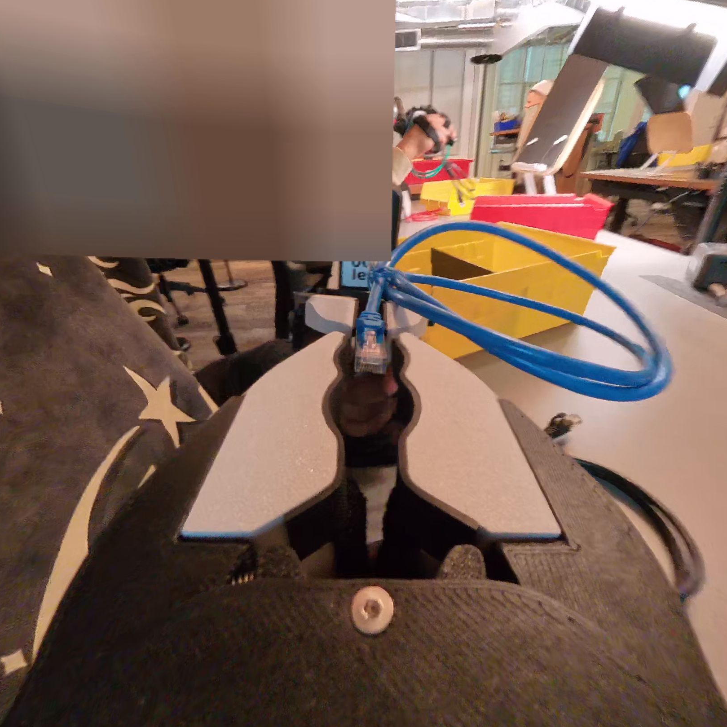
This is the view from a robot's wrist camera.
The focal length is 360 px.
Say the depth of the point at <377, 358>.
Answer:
roughly 14 cm
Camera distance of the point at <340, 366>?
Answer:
roughly 11 cm
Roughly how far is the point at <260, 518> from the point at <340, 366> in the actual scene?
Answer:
roughly 5 cm
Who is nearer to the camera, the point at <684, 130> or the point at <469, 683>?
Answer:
the point at <469, 683>
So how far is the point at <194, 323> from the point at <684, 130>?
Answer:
roughly 323 cm
